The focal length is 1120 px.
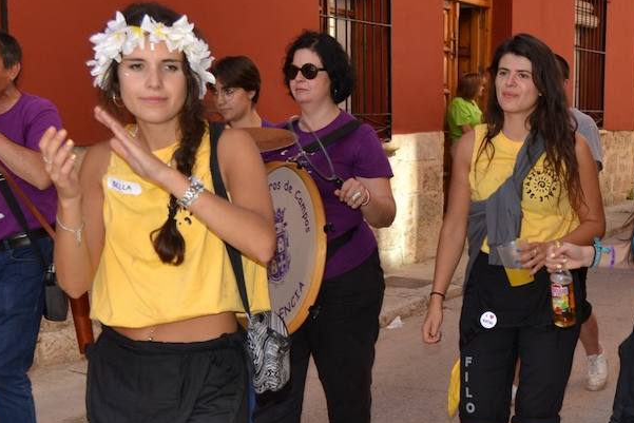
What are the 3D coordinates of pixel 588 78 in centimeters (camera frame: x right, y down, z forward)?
(375, -186, 1539)

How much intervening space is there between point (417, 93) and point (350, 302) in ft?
22.1

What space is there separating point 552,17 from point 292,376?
33.9 feet

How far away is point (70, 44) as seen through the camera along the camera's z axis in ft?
22.9

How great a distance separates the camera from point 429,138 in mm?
11183

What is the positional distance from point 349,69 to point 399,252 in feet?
20.7

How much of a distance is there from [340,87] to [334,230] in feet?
1.82

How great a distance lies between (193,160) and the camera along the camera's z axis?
9.21 ft

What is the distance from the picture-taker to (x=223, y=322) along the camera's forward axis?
2.88m

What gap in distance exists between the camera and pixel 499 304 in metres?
3.95

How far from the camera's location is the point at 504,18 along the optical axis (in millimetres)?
12789

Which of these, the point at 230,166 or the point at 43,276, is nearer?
the point at 230,166

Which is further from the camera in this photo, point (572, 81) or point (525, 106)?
point (572, 81)

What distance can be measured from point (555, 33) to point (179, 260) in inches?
468

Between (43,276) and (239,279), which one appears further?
(43,276)

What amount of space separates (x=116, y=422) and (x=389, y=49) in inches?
314

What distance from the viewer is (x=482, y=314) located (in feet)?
13.1

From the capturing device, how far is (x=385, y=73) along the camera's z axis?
10.5 m

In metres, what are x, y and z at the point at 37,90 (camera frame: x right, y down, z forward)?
(-1.57, -0.68, 6.78)

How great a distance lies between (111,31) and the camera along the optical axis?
2.84 meters

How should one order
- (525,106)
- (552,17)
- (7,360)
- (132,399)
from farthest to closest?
(552,17), (7,360), (525,106), (132,399)

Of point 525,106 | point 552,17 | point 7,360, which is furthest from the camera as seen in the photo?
point 552,17

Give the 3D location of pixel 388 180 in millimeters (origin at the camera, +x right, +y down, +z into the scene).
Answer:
(285, -121, 4474)
